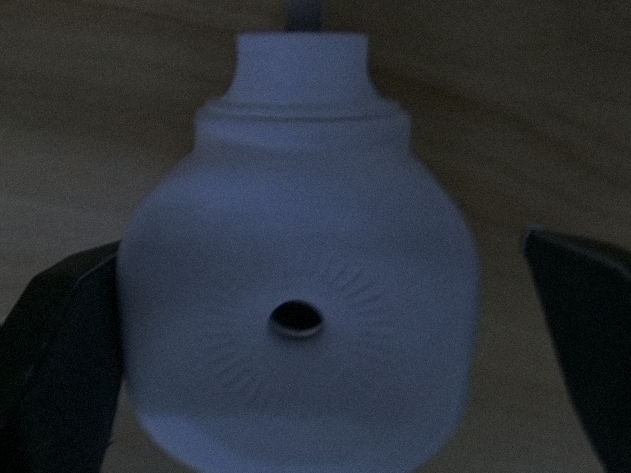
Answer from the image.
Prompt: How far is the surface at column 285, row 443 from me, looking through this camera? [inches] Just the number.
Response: 3.5

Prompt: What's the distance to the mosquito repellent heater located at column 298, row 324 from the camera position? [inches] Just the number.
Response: 3.4

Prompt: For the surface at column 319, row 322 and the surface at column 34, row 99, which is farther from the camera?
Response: surface at column 34, row 99

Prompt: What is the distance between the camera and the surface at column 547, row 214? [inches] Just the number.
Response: 4.8

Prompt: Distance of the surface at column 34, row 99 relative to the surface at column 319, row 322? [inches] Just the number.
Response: 3.0

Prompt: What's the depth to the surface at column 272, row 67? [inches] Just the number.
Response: 3.1

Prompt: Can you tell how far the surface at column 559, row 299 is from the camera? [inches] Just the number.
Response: 3.7

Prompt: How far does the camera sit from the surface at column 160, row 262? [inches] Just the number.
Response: 3.3

